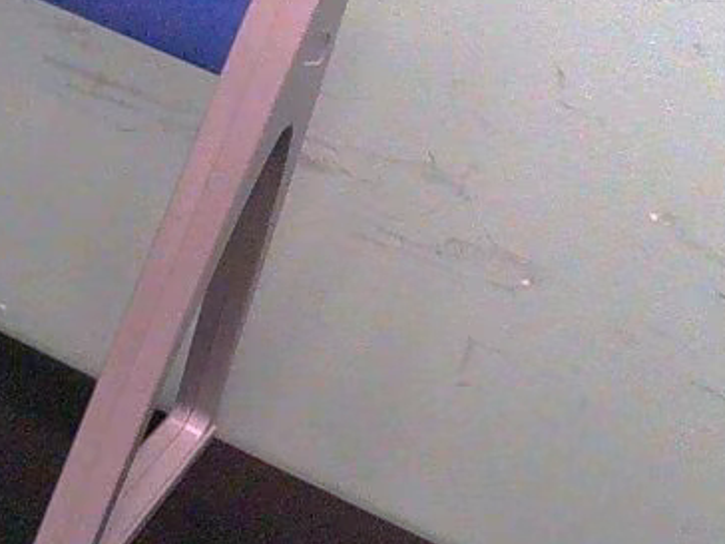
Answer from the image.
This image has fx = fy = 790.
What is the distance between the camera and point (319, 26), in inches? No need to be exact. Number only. 11
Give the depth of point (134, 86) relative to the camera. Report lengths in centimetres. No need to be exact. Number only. 41
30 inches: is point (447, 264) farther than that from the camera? No
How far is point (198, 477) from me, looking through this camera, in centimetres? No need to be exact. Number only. 39
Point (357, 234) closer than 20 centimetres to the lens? No
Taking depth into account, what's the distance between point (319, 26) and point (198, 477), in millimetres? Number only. 233
